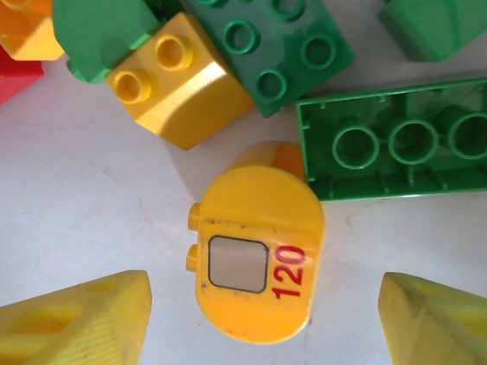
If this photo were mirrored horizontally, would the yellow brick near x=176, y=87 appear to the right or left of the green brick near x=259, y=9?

right

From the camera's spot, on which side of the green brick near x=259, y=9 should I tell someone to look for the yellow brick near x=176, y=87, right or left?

left

